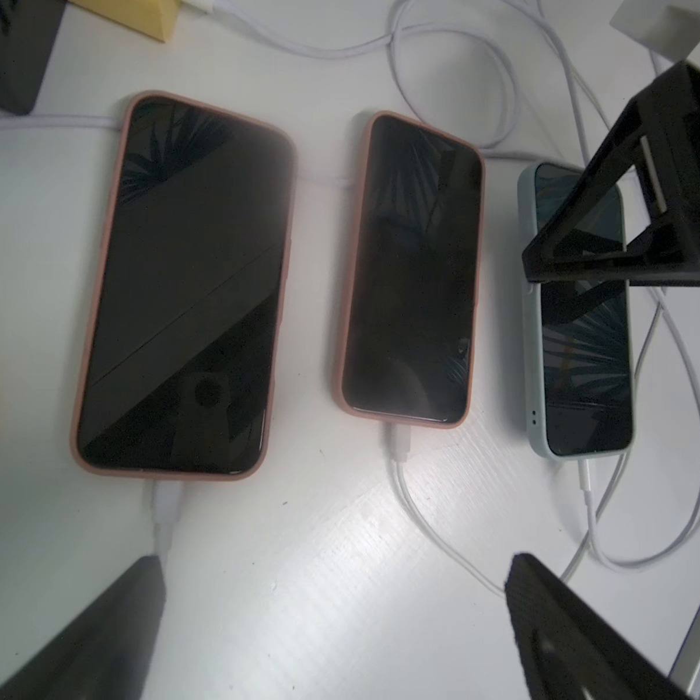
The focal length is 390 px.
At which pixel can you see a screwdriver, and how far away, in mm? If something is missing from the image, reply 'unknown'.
unknown
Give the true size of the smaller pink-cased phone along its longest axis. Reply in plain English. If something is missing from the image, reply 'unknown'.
About 150 mm.
